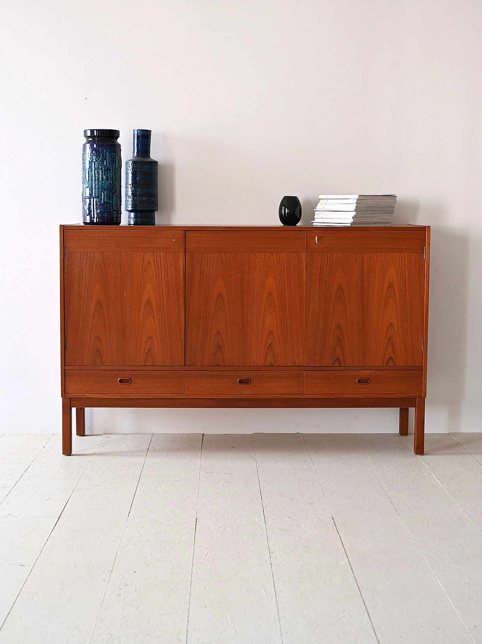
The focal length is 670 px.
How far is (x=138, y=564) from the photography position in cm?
187

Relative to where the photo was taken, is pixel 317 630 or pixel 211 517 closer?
pixel 317 630

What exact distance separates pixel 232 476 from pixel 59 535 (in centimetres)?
75

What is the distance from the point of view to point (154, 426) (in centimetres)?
314

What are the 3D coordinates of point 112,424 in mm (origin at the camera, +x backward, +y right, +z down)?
(-3138, -608, 480)

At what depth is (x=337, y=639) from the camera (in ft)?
5.02

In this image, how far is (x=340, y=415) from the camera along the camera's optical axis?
3.16 m

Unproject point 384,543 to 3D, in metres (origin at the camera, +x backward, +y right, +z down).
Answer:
(-2.02, 0.44, 0.67)

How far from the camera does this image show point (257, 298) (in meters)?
2.73

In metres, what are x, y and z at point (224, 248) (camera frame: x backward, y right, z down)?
(-2.71, -0.07, -0.30)

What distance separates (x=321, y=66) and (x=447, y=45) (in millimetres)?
573

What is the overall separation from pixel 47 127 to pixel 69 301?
838mm

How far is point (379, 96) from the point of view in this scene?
3.00 metres

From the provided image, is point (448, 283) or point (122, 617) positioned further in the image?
point (448, 283)

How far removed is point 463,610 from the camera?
1.65 metres

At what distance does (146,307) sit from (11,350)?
800 millimetres

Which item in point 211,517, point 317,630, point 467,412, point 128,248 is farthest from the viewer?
point 467,412

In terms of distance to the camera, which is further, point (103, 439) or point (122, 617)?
point (103, 439)

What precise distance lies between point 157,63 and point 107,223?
0.77 meters

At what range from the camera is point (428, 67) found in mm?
2986

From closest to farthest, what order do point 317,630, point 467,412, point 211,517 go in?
point 317,630 < point 211,517 < point 467,412

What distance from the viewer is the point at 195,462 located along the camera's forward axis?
275 centimetres

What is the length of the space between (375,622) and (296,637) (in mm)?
202
